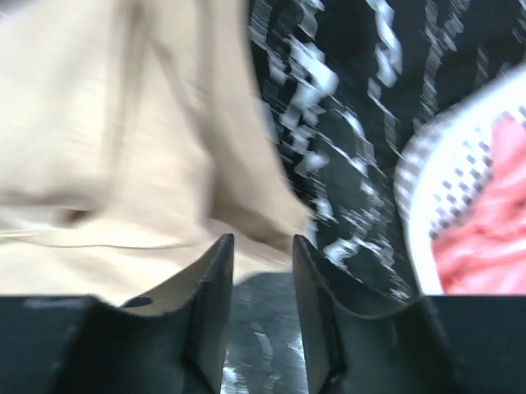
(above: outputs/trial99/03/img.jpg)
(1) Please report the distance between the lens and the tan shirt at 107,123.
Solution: About 0.232 meters.
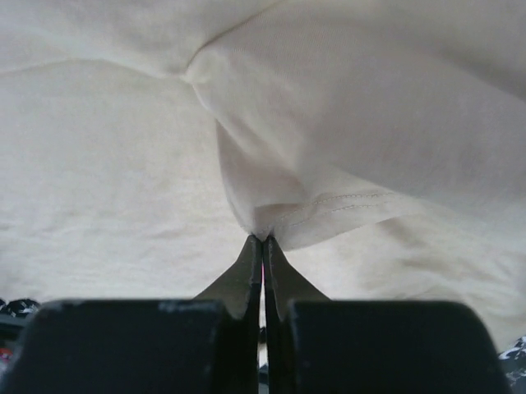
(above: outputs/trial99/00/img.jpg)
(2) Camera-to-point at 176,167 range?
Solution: It's 0.184 meters away.
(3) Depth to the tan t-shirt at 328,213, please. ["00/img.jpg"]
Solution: It's roughly 0.181 meters from the lens.
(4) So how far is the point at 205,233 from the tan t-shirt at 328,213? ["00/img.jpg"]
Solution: It comes to 0.086 meters.
